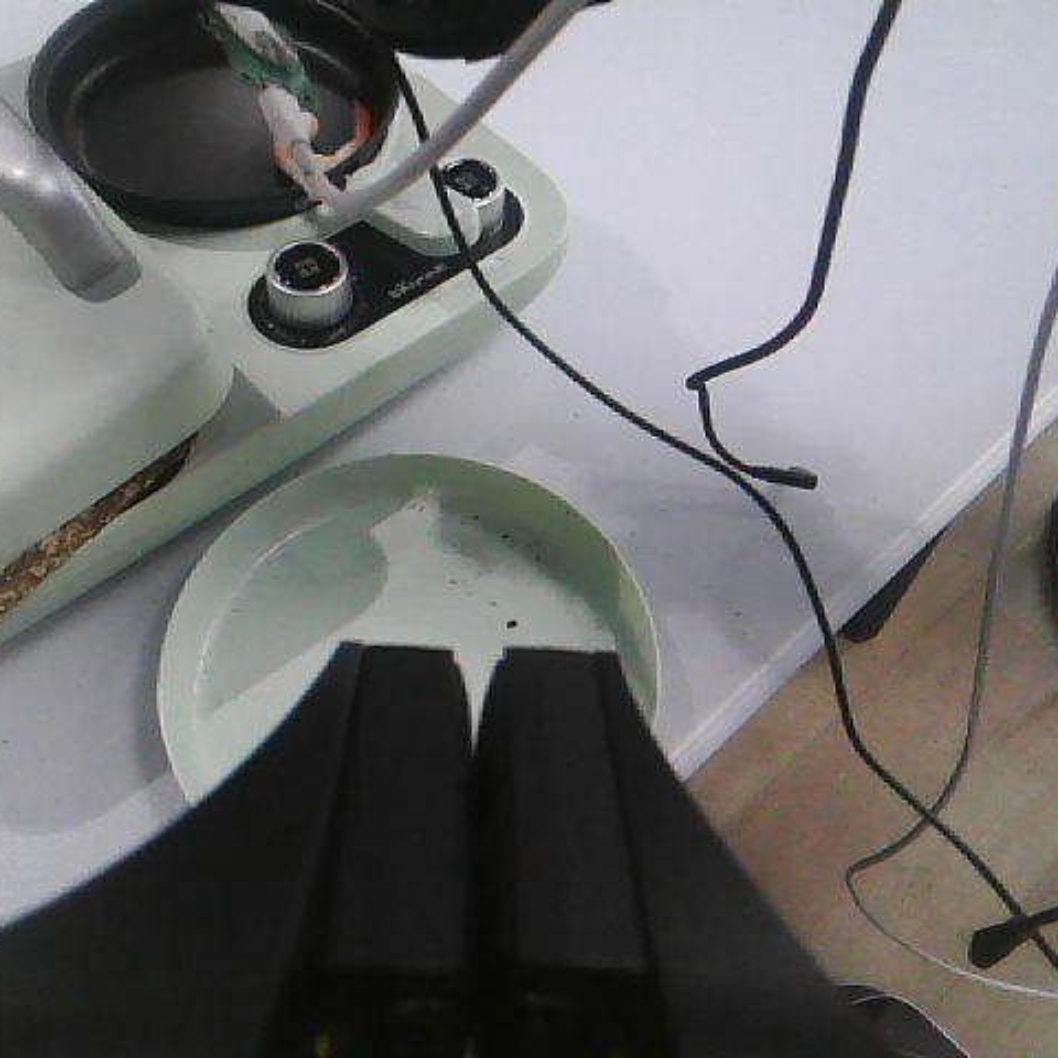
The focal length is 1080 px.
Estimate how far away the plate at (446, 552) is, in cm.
41.5
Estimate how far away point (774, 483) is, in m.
0.481
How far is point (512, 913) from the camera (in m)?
0.075
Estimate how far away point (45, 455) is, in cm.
34.5
